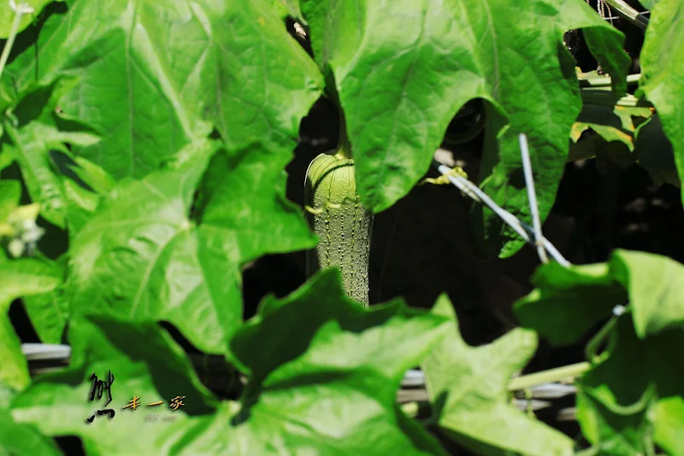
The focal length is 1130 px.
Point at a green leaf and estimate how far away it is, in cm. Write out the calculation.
Location: (185, 247)
Edges: (70, 301), (282, 195)
Size in the image = √((282 - 70)² + (301 - 195)²) = 237 px
True size ≈ 17.4 cm
Distance = focal length · true size / size in the image = 1130 · 17.4 / 237 = 83.0 cm
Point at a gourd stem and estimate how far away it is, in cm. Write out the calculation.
Location: (343, 137)
Edges: (340, 106), (345, 157)
Size in the image = √((345 - 340)² + (157 - 106)²) = 51 px
True size ≈ 4.8 cm
Distance = focal length · true size / size in the image = 1130 · 4.8 / 51 = 106.4 cm
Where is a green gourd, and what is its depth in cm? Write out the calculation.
Location: (339, 222)
Edges: (327, 152), (354, 299)
Size in the image = √((354 - 327)² + (299 - 152)²) = 149 px
True size ≈ 14.1 cm
Distance = focal length · true size / size in the image = 1130 · 14.1 / 149 = 106.9 cm
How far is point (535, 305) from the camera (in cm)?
82.1
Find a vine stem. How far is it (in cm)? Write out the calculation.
Location: (548, 376)
Edges: (508, 386), (591, 365)
Size in the image = √((591 - 508)² + (386 - 365)²) = 86 px
True size ≈ 6.4 cm
Distance = focal length · true size / size in the image = 1130 · 6.4 / 86 = 84.1 cm
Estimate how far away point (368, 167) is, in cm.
93.8
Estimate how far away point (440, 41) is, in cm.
95.6
